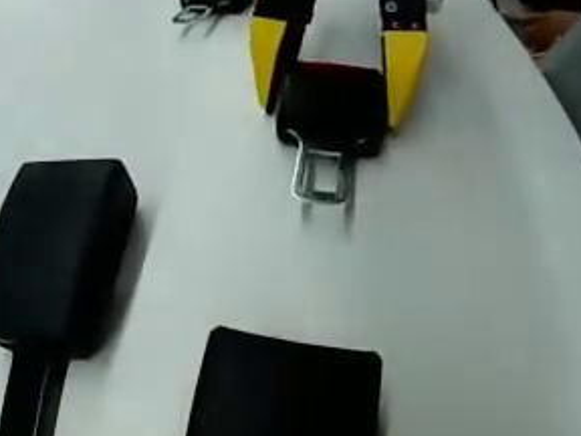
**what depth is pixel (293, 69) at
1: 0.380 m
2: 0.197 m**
2

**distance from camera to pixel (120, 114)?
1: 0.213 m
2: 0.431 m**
1

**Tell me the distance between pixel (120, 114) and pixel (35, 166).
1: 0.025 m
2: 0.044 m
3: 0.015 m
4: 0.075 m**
4

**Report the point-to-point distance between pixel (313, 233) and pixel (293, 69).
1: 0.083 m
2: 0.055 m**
1

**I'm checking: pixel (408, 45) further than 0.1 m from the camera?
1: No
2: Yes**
2

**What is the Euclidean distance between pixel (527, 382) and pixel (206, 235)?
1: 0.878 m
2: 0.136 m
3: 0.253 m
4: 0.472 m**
2

